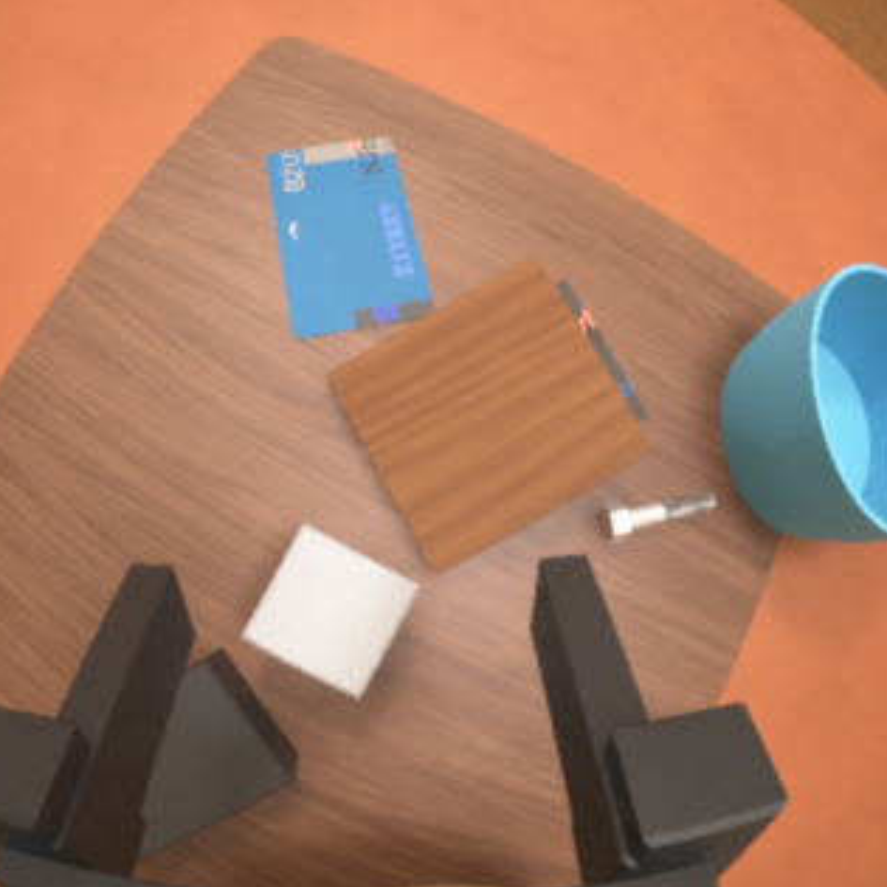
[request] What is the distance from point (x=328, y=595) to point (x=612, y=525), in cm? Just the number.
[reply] 10.3
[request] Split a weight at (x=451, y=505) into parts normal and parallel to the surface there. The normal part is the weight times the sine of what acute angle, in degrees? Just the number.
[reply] 74
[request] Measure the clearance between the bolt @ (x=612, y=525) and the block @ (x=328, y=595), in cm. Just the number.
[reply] 7.3
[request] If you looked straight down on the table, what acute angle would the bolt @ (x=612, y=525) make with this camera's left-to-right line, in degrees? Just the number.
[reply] 9
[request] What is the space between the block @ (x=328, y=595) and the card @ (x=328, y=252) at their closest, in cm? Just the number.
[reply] 6.9
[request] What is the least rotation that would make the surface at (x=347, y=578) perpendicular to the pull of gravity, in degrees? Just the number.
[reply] 0
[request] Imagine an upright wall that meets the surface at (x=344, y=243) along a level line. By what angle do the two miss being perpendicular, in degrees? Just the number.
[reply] 0
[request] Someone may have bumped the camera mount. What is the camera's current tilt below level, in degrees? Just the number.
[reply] 76
